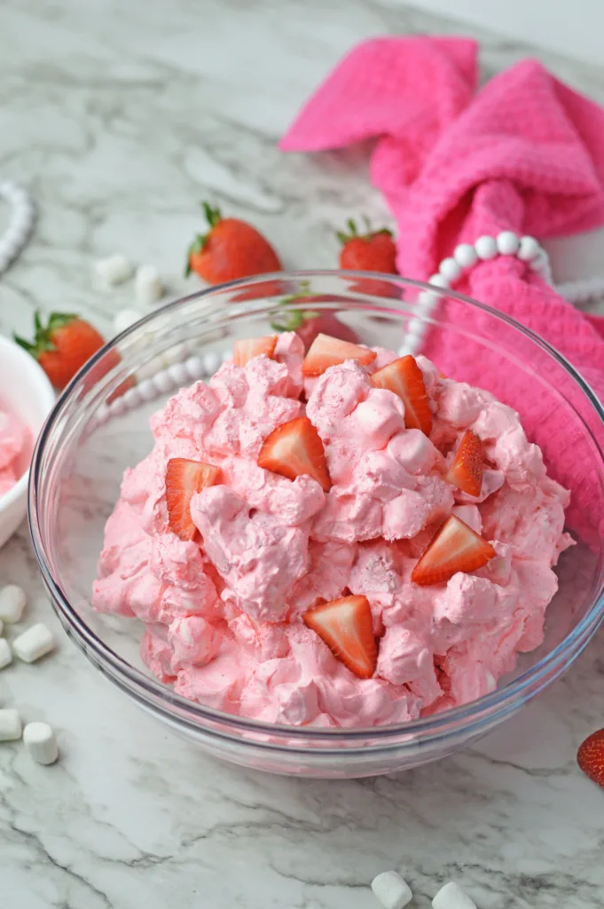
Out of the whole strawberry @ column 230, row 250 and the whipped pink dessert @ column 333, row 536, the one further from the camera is the whole strawberry.
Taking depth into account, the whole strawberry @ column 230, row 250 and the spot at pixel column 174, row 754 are 25.3 cm apart.
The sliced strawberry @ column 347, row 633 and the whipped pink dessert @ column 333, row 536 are 3.8 cm apart.
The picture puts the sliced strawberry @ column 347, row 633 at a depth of 58.4 cm.
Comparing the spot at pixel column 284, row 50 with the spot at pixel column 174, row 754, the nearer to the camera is the spot at pixel column 174, row 754.
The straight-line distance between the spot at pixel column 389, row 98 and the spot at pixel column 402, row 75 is 1.5 cm.
